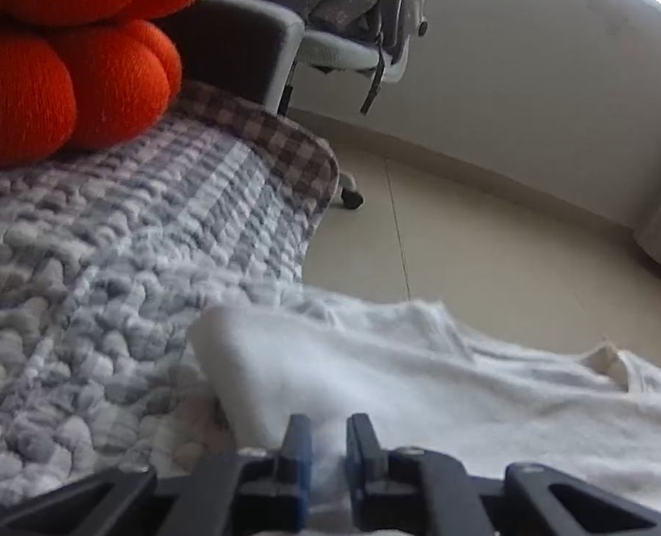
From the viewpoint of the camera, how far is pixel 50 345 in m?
0.205

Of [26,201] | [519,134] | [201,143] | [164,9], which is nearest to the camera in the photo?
[26,201]

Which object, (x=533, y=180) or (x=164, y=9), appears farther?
(x=533, y=180)

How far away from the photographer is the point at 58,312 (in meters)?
0.223

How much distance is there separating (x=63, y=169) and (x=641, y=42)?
2322 mm

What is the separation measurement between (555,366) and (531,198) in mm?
2080

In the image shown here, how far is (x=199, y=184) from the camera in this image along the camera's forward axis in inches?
17.80

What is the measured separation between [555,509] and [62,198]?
0.350m

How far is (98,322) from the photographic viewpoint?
22.4 centimetres

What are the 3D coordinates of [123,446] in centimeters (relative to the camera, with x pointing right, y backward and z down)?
(-7.2, -17.3, 6.1)

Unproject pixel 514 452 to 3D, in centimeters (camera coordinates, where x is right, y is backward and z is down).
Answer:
(8.3, -22.6, 8.2)

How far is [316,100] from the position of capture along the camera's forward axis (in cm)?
209.2

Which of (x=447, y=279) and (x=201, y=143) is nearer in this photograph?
(x=201, y=143)

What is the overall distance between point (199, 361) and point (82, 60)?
0.303 meters

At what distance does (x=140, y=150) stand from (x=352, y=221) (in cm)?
106.4

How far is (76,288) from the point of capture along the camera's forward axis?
239 millimetres

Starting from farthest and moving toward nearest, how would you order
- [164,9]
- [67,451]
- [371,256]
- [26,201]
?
1. [371,256]
2. [164,9]
3. [26,201]
4. [67,451]

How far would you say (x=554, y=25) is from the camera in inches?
75.28

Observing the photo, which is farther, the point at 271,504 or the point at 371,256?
the point at 371,256

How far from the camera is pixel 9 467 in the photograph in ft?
0.493

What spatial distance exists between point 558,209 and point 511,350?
214.2 centimetres

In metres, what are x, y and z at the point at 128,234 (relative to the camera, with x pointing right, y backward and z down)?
(-0.129, -0.335, -0.022)

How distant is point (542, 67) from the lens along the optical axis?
1.992m
